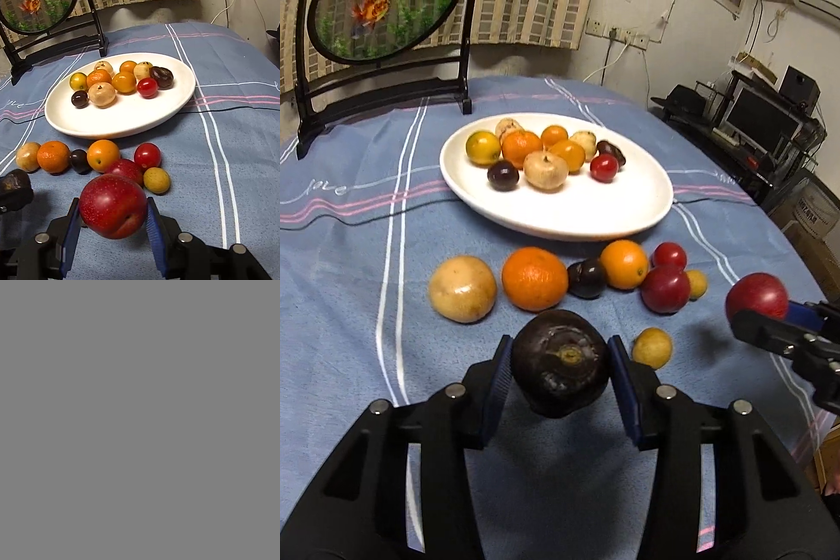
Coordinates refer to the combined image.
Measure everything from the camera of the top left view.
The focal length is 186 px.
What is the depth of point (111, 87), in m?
0.283
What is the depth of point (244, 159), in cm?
17.3
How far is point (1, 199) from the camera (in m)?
0.139
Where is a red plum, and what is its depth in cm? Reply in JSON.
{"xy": [112, 206], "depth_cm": 9.7}
